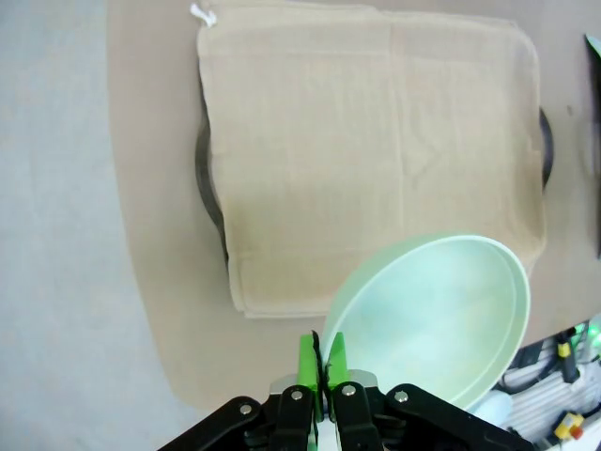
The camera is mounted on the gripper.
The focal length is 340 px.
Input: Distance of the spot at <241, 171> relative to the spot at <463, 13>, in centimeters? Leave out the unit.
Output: 33.6
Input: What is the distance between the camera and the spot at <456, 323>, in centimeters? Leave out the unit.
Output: 16.9
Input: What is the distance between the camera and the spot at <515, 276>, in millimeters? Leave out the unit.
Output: 154
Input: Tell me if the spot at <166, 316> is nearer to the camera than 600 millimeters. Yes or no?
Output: Yes.
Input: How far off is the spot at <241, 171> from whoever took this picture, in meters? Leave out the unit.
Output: 0.342
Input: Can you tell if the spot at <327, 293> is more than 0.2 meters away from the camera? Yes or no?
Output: Yes.
